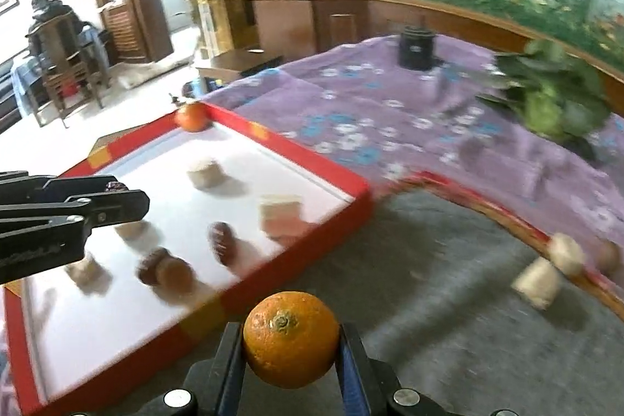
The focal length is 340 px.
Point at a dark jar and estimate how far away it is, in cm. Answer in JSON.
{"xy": [416, 47], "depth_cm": 41.2}
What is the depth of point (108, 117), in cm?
231.8
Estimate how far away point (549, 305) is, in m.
0.17
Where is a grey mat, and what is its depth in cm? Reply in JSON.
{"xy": [473, 325], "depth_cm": 17.5}
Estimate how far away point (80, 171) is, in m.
0.32
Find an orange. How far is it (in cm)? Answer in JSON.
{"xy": [290, 339], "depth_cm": 10.3}
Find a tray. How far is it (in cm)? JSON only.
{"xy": [281, 154], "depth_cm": 29.1}
